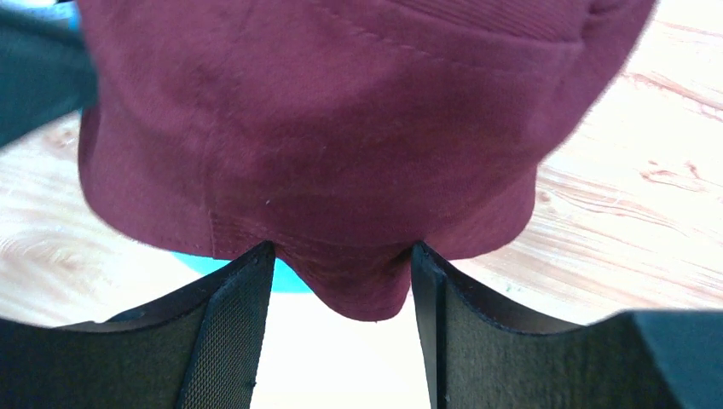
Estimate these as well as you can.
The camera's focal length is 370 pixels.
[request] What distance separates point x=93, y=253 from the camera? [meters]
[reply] 0.317 meters
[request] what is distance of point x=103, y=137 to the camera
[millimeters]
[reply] 134 millimeters
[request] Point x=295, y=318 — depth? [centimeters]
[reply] 31.5 centimeters
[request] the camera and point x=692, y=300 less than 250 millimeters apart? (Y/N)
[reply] N
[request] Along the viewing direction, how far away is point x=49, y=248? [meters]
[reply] 0.316 meters
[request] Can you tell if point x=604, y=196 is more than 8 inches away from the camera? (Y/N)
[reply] Y
